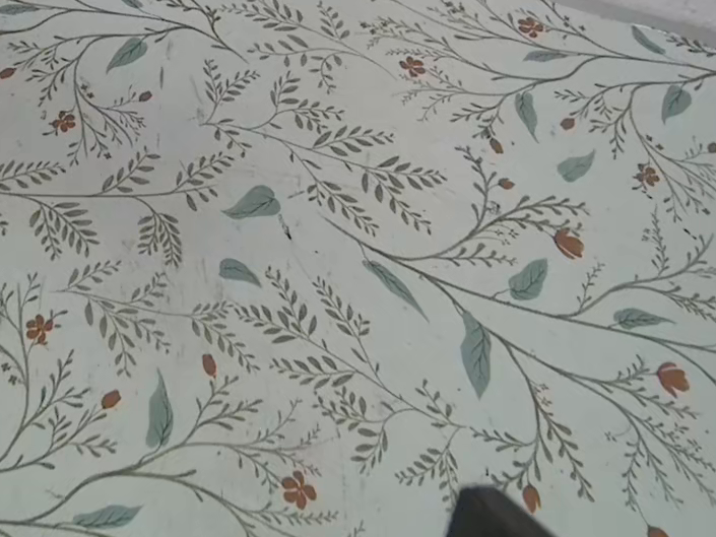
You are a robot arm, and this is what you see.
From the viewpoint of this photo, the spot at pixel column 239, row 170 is 0.382 m away.
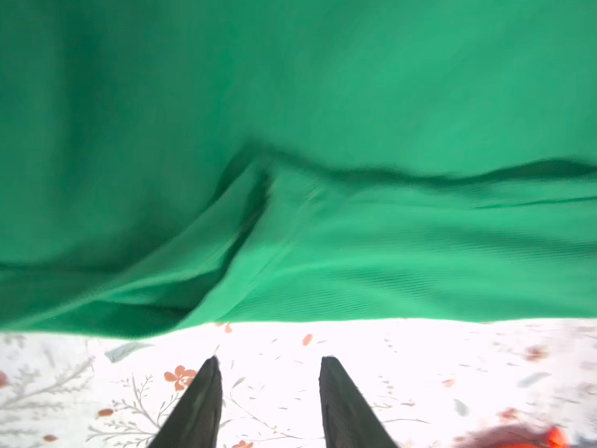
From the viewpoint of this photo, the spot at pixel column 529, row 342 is 0.239 m away.
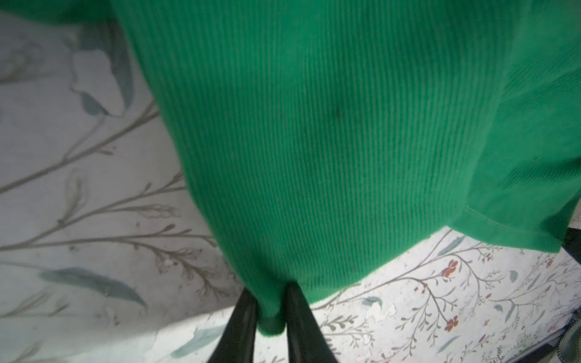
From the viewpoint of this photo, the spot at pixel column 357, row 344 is 0.144 m away.
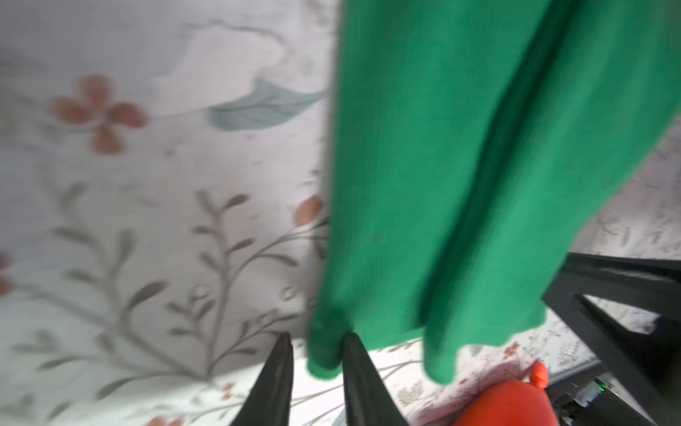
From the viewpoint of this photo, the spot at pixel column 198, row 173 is 0.062 m away.
